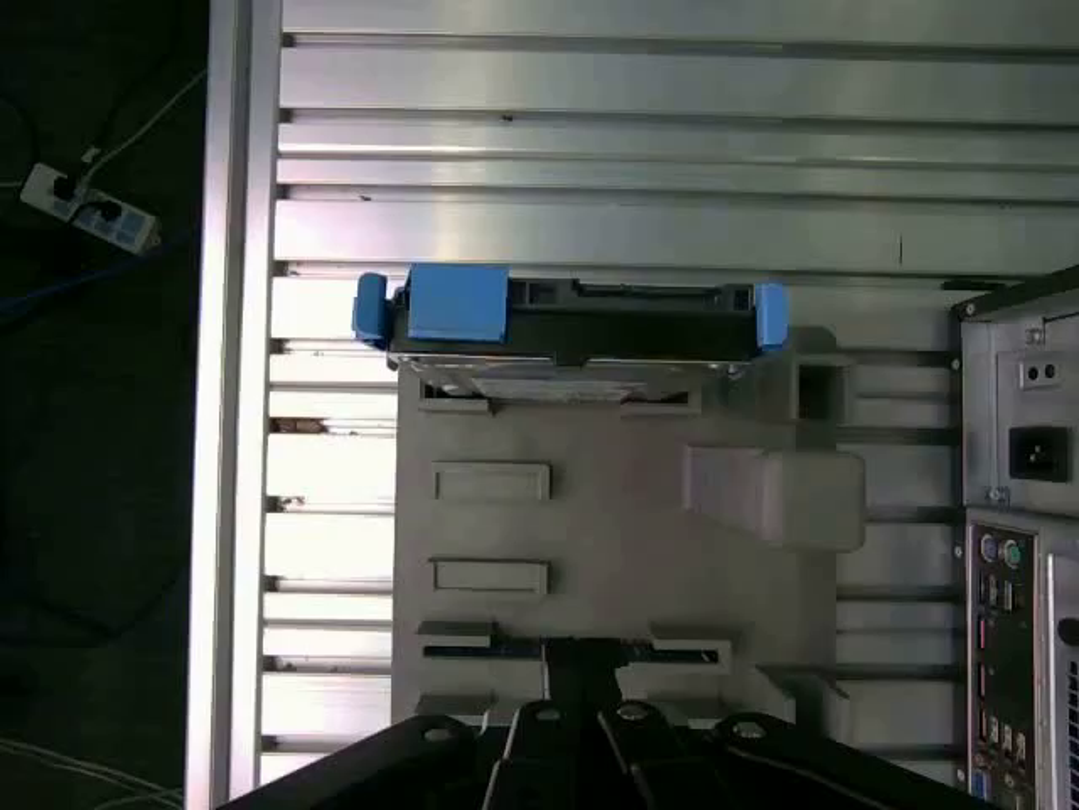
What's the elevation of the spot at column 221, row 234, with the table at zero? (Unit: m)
roughly 0.000 m
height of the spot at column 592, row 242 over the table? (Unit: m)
roughly 0.000 m
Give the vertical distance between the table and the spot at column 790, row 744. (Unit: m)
roughly 0.229 m
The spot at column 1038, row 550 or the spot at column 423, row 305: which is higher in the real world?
the spot at column 423, row 305
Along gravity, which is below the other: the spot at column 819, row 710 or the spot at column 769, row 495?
the spot at column 819, row 710
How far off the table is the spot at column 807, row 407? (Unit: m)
roughly 0.015 m
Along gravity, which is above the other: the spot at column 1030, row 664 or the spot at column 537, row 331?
the spot at column 537, row 331
